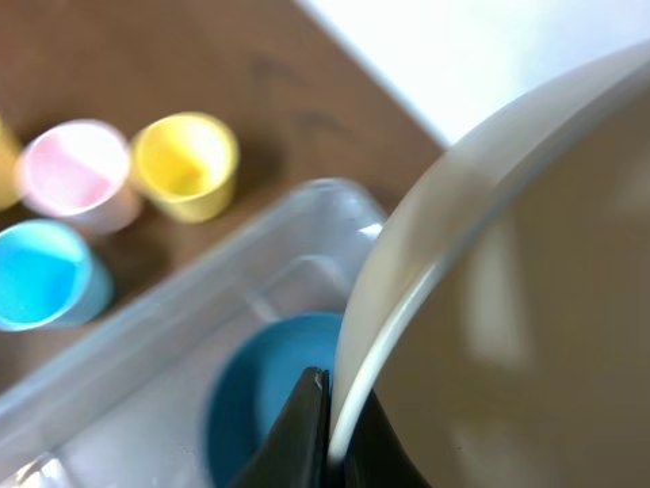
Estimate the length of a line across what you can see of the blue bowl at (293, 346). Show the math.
True span ≈ 12.2 cm
Edges: (206, 447), (330, 313)
Apparent span = sqrt((330 - 206)^2 + (447 - 313)^2) = 183 px
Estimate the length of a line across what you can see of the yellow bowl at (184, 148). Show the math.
True span ≈ 8.2 cm
Edges: (133, 167), (234, 167)
Apparent span = 234 - 133 = 101 px
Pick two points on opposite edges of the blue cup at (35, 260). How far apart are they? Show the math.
True span ≈ 8.2 cm
Edges: (32, 220), (41, 326)
Apparent span = sqrt((41 - 32)^2 + (326 - 220)^2) = 106 px
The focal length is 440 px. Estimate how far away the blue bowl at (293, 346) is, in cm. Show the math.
Distance from the camera = focal length * true span / apparent span = 440 * 12.2 / 183 = 29.3 cm
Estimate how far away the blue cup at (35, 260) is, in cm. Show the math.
Distance from the camera = focal length * true span / apparent span = 440 * 8.2 / 106 = 34.0 cm
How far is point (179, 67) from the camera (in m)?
0.47
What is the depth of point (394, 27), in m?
0.41
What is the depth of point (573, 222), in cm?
12.5
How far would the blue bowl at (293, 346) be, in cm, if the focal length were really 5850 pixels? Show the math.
Distance from the camera = focal length * true span / apparent span = 5850 * 12.2 / 183 = 390.0 cm
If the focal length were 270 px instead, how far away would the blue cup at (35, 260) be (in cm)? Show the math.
Distance from the camera = focal length * true span / apparent span = 270 * 8.2 / 106 = 20.9 cm
